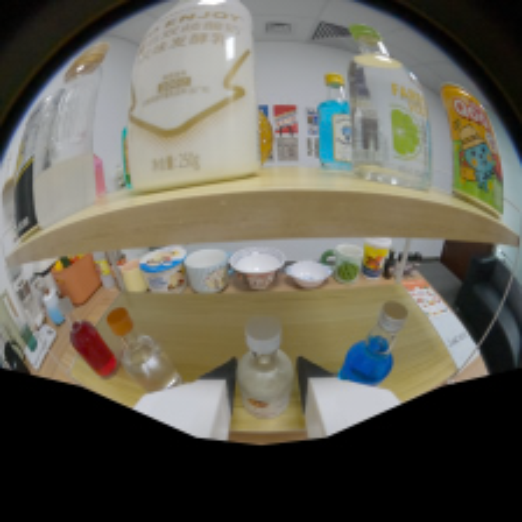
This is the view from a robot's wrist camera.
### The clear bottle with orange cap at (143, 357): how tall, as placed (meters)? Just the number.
0.097

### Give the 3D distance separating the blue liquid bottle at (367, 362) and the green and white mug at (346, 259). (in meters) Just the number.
0.451

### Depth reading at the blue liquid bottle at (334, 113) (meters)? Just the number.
0.120

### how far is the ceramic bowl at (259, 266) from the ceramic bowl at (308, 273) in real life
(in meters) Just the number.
0.142

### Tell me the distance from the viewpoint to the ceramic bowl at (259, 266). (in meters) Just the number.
0.579

